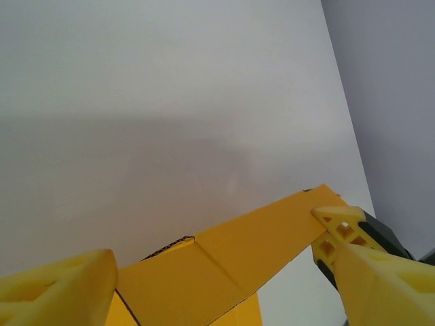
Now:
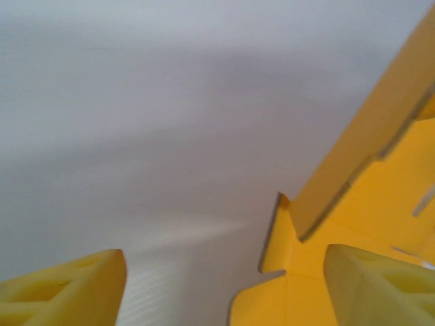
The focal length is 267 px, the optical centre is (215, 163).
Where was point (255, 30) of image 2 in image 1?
[83, 59]
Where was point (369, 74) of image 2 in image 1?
[225, 117]
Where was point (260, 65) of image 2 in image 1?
[79, 112]
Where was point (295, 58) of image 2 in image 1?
[135, 100]
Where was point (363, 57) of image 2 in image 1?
[224, 97]
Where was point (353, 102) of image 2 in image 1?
[197, 153]
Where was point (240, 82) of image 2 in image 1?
[40, 139]
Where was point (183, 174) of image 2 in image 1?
out of view
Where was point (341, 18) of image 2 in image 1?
[210, 47]
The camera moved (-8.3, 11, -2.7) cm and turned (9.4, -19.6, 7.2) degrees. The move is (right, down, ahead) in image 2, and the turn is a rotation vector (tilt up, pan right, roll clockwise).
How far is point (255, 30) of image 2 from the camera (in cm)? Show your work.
In image 1: (83, 59)
Lens distortion: small
With the camera's turn undone = (83, 59) rotated by (-9.4, 19.6, -7.2) degrees = (179, 124)
Parallax in y = 124 − 30 = 94 px
Pixels from centre = 124 − 163 = -39 px
Depth = (focal length × move down − pixels from centre × move ahead) / parallax = (267 × 11 − (-39) × (-2.7)) / 94 = (2937 − 105.3) / 94 = 2831.7 / 94 = 30.1 cm
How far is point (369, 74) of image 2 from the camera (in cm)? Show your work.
In image 1: (225, 117)
Lens distortion: small
With the camera's turn undone = (225, 117) rotated by (-9.4, 19.6, -7.2) degrees = (317, 153)
Parallax in y = 153 − 74 = 79 px
Pixels from centre = 153 − 163 = -10 px
Depth = (focal length × move down − pixels from centre × move ahead) / parallax = (267 × 11 − (-10) × (-2.7)) / 79 = (2937 − 27) / 79 = 2910 / 79 = 36.8 cm
